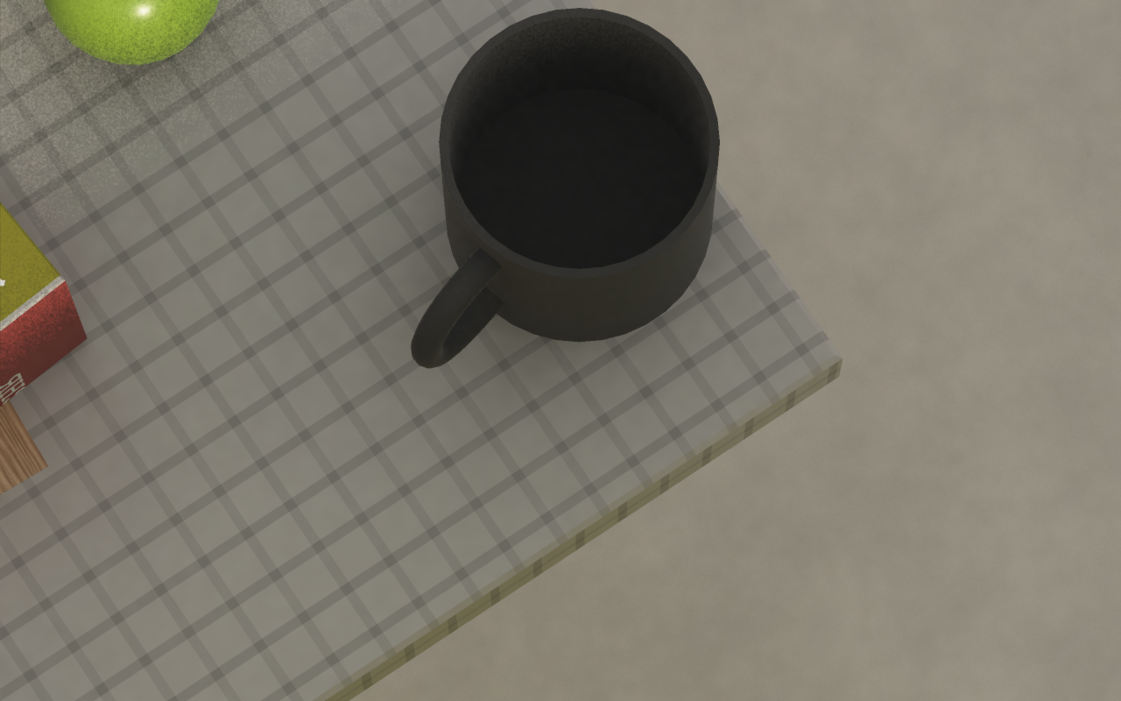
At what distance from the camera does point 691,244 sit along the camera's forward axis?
166.3 centimetres

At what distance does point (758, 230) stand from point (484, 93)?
0.79 meters

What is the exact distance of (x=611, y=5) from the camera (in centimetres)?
249.1

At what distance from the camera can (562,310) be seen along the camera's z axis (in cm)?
167.3

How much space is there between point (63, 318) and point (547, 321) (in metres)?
0.16

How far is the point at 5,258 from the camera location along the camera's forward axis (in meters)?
1.64

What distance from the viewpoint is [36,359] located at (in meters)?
1.69

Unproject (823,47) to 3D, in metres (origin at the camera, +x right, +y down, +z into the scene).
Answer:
(0.126, -0.145, 2.486)

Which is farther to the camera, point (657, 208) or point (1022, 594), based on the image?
point (1022, 594)

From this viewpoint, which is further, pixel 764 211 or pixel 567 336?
pixel 764 211

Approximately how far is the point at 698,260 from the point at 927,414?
2.476ft

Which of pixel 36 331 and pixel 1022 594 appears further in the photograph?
pixel 1022 594

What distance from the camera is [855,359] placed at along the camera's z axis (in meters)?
2.45

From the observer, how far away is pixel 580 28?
1664 millimetres

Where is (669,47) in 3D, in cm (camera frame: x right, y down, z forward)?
(3.5, -9.6, 164.9)

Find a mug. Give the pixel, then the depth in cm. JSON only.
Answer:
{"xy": [572, 181], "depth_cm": 172.1}

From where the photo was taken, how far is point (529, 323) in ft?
5.58

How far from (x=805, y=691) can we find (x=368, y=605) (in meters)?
0.74
